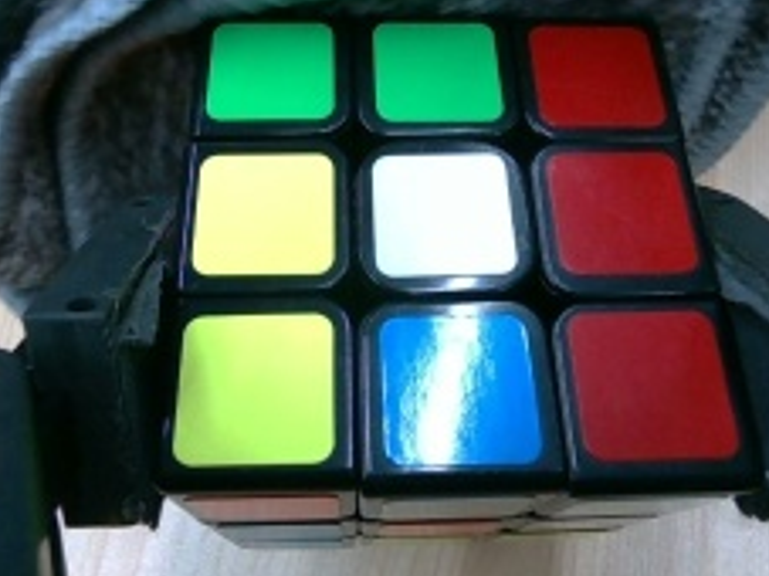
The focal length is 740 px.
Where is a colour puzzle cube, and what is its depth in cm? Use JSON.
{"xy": [459, 374], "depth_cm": 7.8}
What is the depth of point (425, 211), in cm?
8.7
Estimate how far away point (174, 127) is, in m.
0.122
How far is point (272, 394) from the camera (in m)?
0.077
